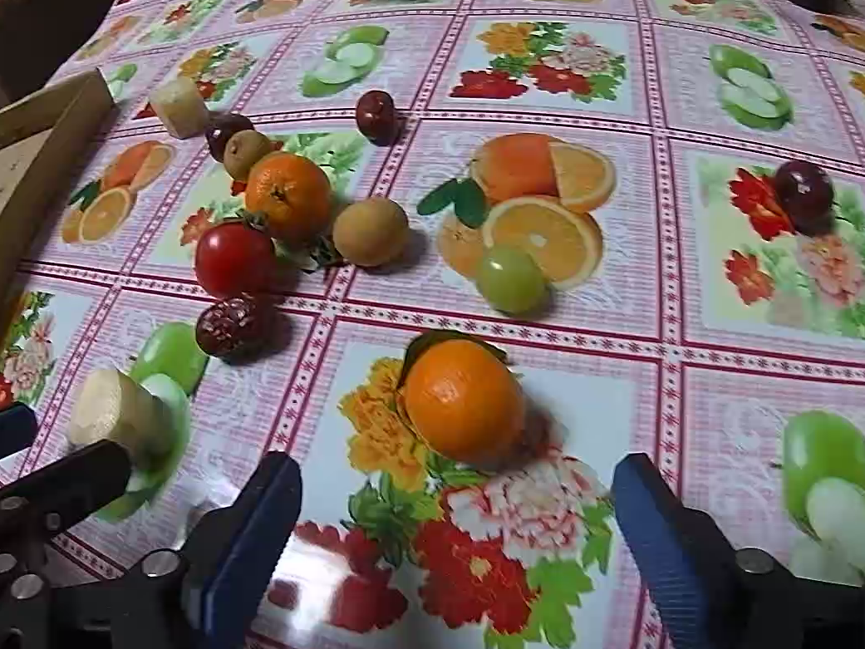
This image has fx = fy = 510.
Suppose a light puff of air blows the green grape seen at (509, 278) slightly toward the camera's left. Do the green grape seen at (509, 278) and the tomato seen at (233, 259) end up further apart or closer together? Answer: Closer together.
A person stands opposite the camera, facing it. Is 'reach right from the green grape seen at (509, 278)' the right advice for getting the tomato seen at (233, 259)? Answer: Yes.
